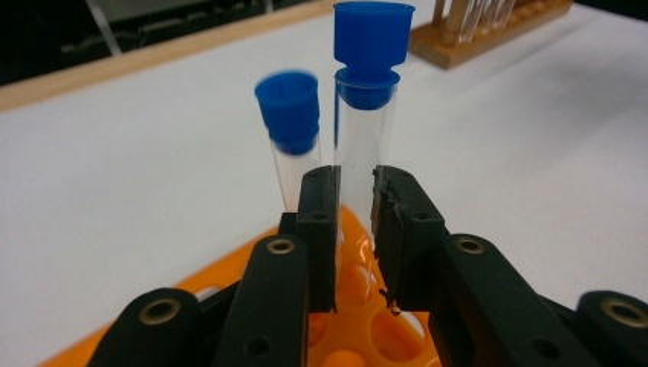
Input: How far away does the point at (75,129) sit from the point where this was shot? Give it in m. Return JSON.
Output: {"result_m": 0.264}
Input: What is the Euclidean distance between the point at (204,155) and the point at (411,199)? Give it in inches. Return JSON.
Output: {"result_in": 7.7}
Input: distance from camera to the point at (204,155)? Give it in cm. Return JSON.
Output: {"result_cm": 24.2}
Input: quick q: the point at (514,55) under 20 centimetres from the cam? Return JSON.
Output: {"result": false}
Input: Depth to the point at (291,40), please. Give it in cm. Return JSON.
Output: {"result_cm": 37.1}
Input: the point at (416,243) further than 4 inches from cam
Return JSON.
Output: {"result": false}
